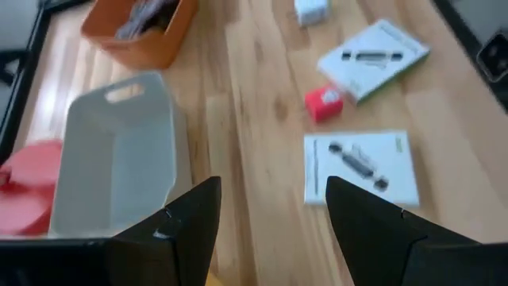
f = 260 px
Right or left: which direction should I push the white box located at 379,150 to close its gap with the photo's centre line?
left
Which direction of camera yaw, left or right, would take the white box located at 379,150 farther from the middle of the image?
left
Turn this picture through a full turn: is the orange bin located at 145,52 then on the left or right of it?
left
